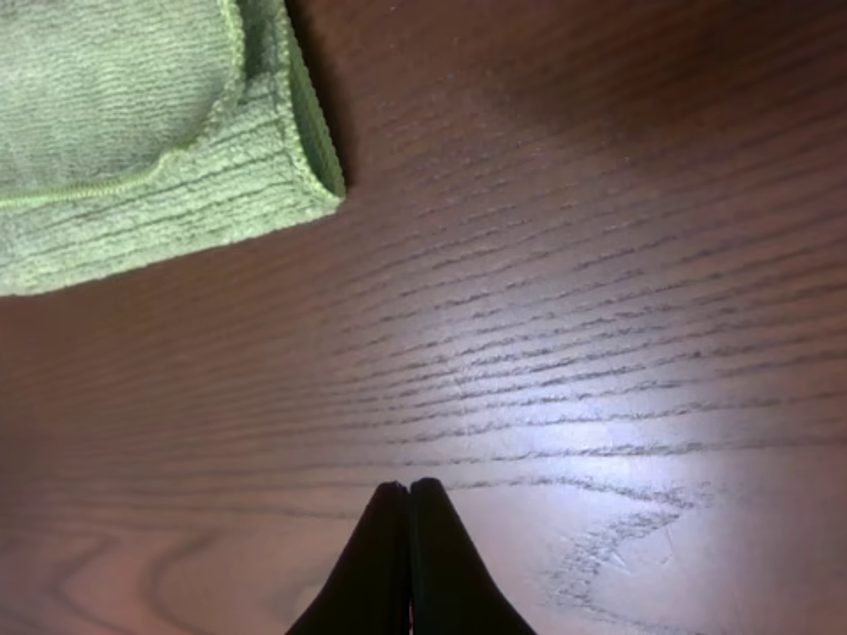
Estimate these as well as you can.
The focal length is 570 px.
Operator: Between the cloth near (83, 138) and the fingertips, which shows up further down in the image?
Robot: the fingertips
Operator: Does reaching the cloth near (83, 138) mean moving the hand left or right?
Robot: left
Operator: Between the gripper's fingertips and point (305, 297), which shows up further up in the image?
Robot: point (305, 297)
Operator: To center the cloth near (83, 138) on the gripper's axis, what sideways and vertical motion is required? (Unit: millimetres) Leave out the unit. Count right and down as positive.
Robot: -101, -47
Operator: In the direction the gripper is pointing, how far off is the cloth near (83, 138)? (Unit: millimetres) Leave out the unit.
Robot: 116
